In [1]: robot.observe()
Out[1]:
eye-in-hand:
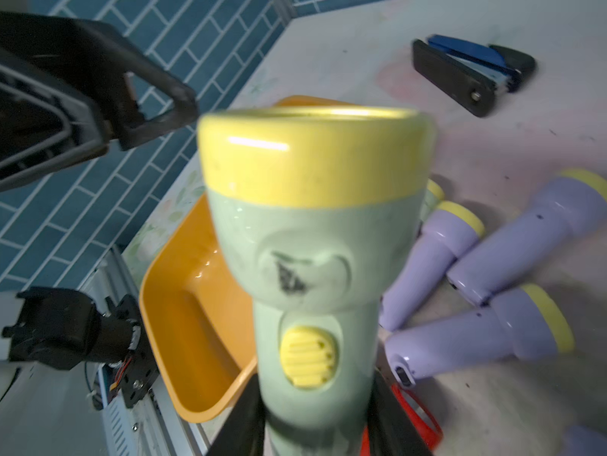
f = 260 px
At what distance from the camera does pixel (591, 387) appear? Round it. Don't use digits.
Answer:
seven inches
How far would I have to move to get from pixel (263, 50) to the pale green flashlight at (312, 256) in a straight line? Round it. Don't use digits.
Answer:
thirty-three inches
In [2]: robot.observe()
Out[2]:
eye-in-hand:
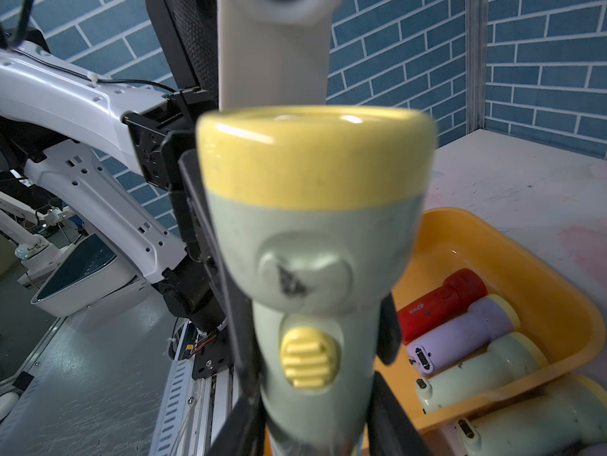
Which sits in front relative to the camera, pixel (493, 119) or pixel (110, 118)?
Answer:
pixel (110, 118)
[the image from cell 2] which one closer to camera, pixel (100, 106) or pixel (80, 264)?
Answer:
pixel (100, 106)
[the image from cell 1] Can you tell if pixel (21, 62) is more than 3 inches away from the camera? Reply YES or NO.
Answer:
YES
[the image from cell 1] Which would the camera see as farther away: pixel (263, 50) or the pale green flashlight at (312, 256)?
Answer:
pixel (263, 50)
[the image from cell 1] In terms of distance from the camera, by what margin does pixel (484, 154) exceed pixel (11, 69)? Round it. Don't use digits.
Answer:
seven inches
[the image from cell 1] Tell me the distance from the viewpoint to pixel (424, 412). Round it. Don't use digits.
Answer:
eight inches
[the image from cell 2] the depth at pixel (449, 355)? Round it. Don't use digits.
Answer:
eleven inches
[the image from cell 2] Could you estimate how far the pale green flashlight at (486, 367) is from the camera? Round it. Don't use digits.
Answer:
ten inches
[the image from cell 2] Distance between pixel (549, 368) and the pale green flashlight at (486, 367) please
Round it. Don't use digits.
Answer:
two inches
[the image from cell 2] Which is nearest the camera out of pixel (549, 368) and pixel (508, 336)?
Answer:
pixel (549, 368)
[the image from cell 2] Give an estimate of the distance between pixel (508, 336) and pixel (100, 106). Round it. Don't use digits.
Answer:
seventeen inches
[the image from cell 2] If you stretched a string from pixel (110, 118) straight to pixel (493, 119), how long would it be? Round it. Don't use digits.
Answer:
thirty-four inches
